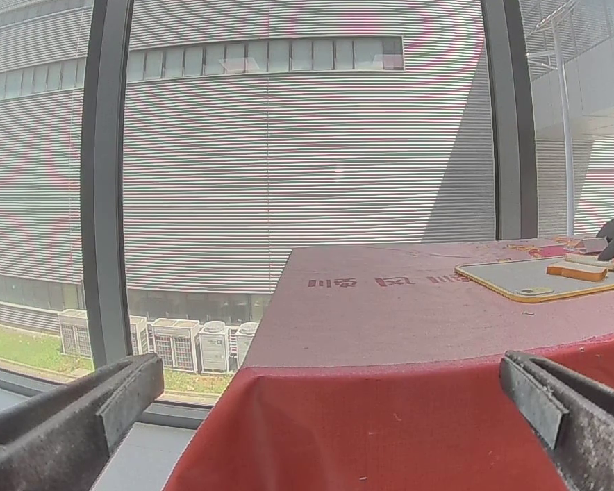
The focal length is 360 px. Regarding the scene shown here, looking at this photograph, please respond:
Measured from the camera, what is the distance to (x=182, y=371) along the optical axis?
1.385 m

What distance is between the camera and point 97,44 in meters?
1.042

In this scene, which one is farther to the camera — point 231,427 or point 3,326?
point 3,326

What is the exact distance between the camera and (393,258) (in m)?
0.671

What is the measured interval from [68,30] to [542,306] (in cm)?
171.4

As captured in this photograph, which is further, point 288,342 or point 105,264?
point 105,264

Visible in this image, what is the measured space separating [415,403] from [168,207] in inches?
48.02

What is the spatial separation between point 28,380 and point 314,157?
5.194ft

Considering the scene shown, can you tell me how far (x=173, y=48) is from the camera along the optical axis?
118.2cm

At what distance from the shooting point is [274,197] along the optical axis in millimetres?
1259

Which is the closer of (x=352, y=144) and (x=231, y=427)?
(x=231, y=427)

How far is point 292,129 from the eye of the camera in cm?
121.6

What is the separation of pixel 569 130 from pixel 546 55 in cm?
30.8

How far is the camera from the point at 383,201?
1244mm

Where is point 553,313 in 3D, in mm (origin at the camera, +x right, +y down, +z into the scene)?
(246, 76, 322)

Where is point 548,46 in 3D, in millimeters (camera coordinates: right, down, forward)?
(954, -748, 1105)

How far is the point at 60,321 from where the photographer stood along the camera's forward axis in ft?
4.433

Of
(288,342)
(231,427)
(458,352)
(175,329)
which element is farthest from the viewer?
(175,329)

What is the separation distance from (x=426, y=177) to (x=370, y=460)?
3.673 feet

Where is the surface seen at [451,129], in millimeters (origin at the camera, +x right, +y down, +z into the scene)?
(518, -405, 1192)

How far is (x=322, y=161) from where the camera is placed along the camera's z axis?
1.231 metres

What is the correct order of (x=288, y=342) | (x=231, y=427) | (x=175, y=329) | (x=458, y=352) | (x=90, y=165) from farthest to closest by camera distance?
(x=175, y=329) → (x=90, y=165) → (x=288, y=342) → (x=458, y=352) → (x=231, y=427)

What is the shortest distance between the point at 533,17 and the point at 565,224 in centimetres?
83.0
